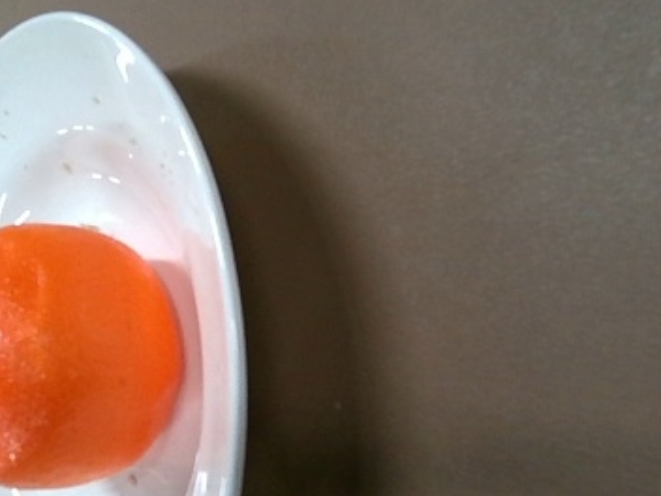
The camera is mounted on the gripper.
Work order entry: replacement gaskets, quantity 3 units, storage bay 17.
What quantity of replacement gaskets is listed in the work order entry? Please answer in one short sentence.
The listed quantity is 3 units.
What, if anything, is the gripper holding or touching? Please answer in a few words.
Nothing visible; no gripper in view.
Is it pixel <387, 389> or the plate located at <66, 119> that's closer to the camera?
Pixel <387, 389>.
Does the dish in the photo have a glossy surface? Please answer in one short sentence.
Yes, the dish has a glossy surface.
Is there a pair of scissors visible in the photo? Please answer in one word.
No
